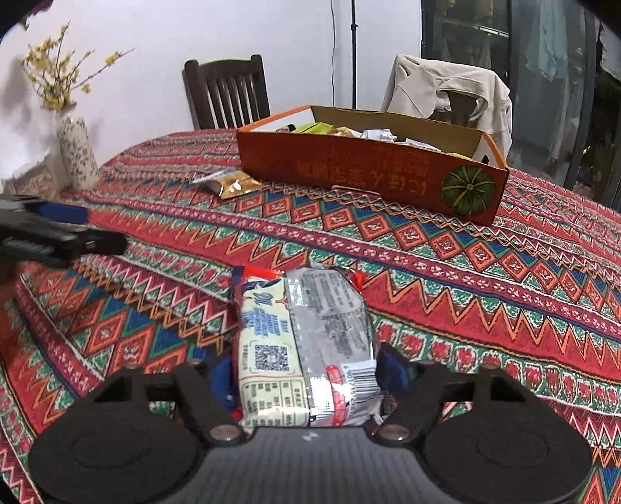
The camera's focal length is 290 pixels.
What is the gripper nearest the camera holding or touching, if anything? A plastic packet with printed labels
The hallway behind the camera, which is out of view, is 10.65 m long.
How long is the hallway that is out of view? 10.65 m
Looking at this photo, is the spot at (x=323, y=87) or the spot at (x=402, y=180) farther from where the picture was taken? spot at (x=323, y=87)
Estimate the camera's range to the silver packet at (x=307, y=341). Use centimetres. Roughly is fine. 12
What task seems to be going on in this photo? Packets seem to be getting moved between the table and an open box.
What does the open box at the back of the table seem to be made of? Cardboard
